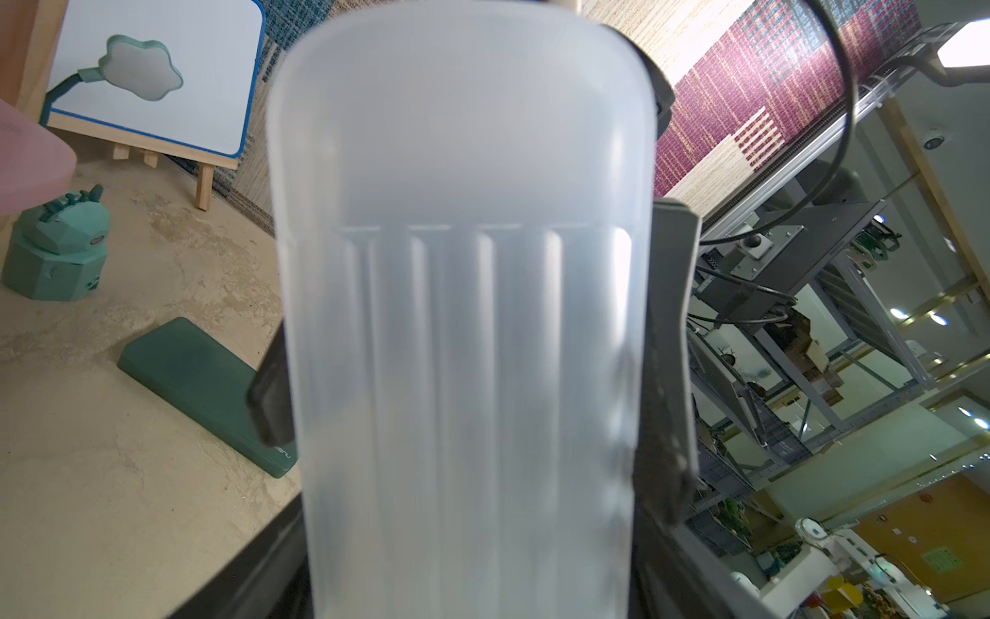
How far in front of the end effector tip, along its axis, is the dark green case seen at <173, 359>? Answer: 23.3 centimetres
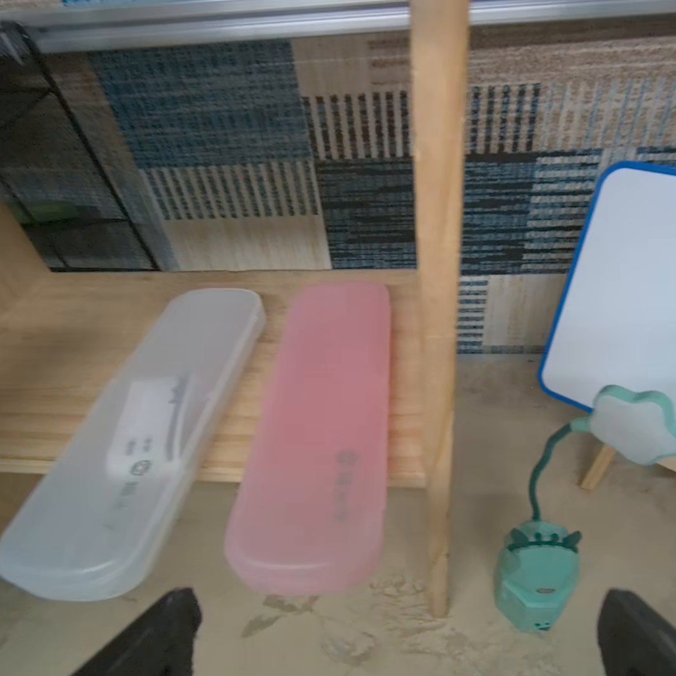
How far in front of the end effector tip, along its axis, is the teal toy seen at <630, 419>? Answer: 13.3 centimetres
